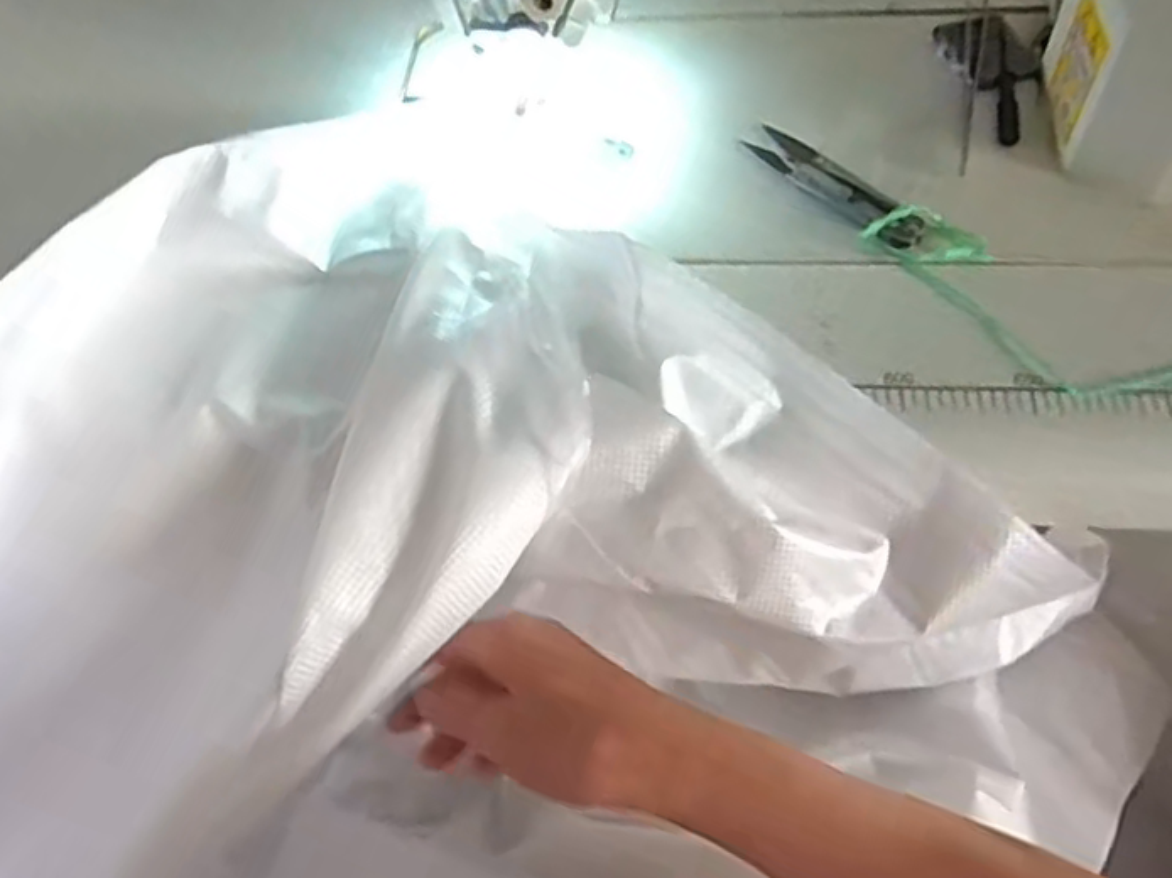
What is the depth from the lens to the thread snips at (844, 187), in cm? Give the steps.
Edges: (742, 139), (913, 248)
True size parallel to the image plane ≈ 9.2 cm
Size in the image = √((913 − 742)² + (248 − 139)²) = 203 px
Focal length ≈ 970 px
Distance = focal length × true size ÷ size in the image = 970 × 9.2 ÷ 203 = 44.0 cm
